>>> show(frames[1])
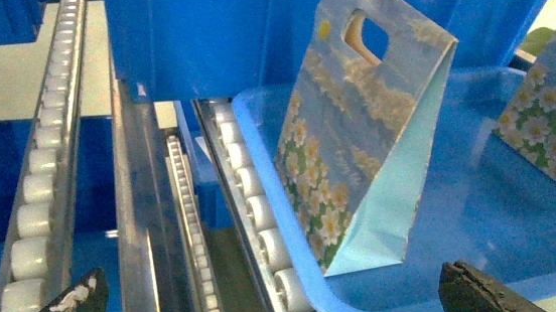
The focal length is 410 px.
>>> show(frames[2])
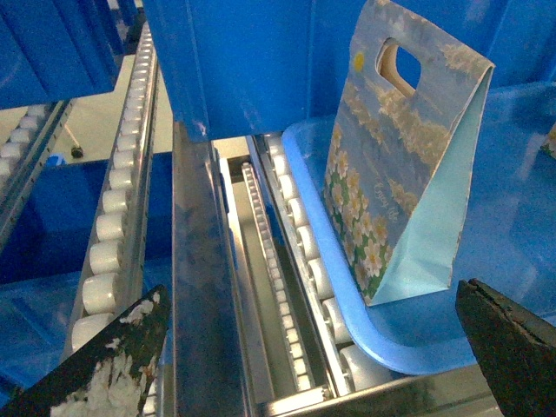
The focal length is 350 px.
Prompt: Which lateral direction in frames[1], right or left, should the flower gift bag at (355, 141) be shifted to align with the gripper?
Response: left

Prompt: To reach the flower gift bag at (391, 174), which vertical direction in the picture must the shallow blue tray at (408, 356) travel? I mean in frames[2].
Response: up

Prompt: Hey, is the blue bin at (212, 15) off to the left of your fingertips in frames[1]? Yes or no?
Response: Yes

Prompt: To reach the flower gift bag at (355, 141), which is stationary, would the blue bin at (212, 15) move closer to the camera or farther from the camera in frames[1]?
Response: closer

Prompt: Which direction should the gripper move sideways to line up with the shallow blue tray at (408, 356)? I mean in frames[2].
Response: right

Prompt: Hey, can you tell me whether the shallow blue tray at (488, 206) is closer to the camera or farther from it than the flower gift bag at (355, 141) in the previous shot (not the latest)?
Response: farther

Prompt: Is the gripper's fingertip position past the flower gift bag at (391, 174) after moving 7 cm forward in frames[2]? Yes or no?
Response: No

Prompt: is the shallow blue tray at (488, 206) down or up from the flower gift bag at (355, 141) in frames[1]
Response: down

